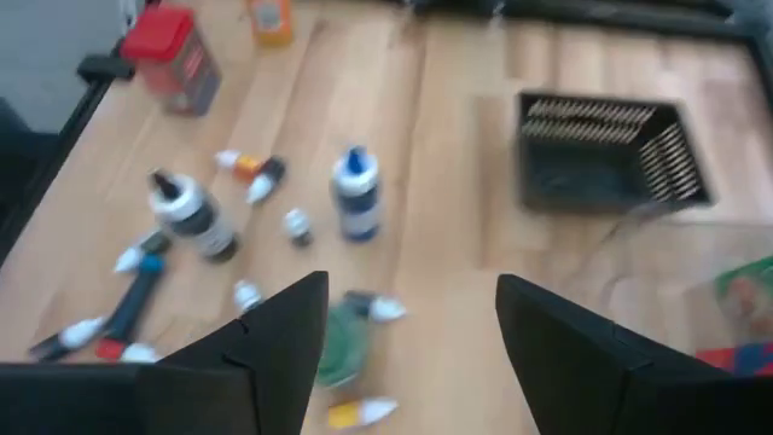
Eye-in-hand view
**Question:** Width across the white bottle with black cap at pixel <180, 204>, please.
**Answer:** The white bottle with black cap at pixel <180, 204> has a width of 3.6 cm.

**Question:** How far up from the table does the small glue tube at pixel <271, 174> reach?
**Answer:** As it sits, the small glue tube at pixel <271, 174> is 1.6 cm tall.

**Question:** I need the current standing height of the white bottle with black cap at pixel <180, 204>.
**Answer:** The white bottle with black cap at pixel <180, 204> stands 10.6 cm high.

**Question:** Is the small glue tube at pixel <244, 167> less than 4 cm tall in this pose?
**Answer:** yes

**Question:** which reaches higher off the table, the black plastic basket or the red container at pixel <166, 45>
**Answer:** The one that's taller is the red container.

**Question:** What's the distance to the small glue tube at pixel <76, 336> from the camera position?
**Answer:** From the lens, the small glue tube at pixel <76, 336> is about 29.4 cm away.

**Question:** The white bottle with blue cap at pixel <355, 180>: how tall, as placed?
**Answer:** As it sits, the white bottle with blue cap at pixel <355, 180> is 10.1 cm tall.

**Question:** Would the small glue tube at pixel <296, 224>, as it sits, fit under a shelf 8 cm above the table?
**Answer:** yes

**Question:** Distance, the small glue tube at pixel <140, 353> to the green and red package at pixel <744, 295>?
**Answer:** The straight-line distance between the small glue tube at pixel <140, 353> and the green and red package at pixel <744, 295> is 47.7 cm.

